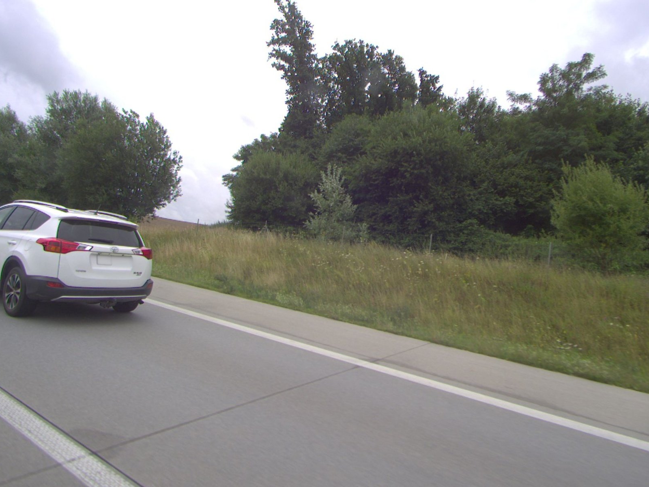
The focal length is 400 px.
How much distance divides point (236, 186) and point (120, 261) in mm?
33249

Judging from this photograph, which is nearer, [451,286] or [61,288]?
[61,288]

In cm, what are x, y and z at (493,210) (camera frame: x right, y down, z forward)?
(1184, -227, 2744)

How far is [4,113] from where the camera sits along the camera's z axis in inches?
2007

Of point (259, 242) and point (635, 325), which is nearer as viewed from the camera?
point (635, 325)

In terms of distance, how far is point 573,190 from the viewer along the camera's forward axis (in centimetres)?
1717

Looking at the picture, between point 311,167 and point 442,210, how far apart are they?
1834 cm

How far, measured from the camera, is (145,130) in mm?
37584

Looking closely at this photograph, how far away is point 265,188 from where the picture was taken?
124ft

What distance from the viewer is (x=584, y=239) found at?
16.0 meters

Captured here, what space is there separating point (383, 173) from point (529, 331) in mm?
19423

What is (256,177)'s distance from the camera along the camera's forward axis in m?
36.6

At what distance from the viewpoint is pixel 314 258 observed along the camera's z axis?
17.6 m

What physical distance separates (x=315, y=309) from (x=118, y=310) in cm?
611

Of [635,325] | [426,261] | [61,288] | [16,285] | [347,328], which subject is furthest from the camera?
[426,261]

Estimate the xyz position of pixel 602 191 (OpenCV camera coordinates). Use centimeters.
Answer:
(1180, -211, 1633)

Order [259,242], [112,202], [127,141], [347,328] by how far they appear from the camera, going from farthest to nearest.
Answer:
[127,141], [112,202], [259,242], [347,328]

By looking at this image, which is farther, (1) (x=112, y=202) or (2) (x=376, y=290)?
(1) (x=112, y=202)

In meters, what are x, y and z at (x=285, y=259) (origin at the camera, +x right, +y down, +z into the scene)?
(-1.70, 0.72, 18.02)

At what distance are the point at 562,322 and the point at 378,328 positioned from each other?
19.0 ft

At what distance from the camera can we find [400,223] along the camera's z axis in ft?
95.3

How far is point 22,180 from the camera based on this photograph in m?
45.0

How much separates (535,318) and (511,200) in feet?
57.7
